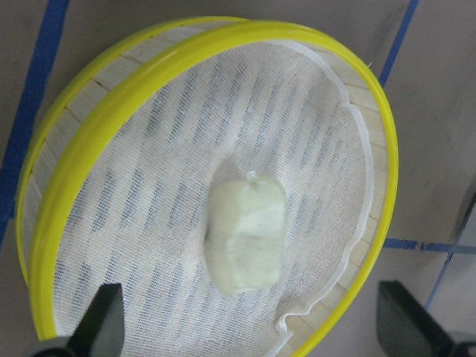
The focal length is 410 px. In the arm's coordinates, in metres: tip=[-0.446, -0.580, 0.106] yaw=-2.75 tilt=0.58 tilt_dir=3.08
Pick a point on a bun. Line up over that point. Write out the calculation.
Bun: at (243, 231)
Where the gripper would land: (164, 208)
Offset right in the image: about 0.053 m
Offset up in the image: about -0.032 m
Image right, in the arm's axes = (cos(yaw), sin(yaw)) = (cos(-2.75), sin(-2.75)) = (-0.924, -0.382)
Image up, in the arm's axes = (-sin(yaw), cos(yaw)) = (0.382, -0.924)
Move = offset right * image right + offset up * image up = 0.053 * (-0.924, -0.382) + (-0.032) * (0.382, -0.924) = (-0.061, 0.009) m
Goal = tip + move = (-0.446, -0.580) + (-0.061, 0.009) = (-0.507, -0.571) m
Distance to move = sqrt((-0.061)^2 + 0.009^2) = 0.062 m
Lined up before moving (within 0.02 m)? 0.062 >= 0.02, so no
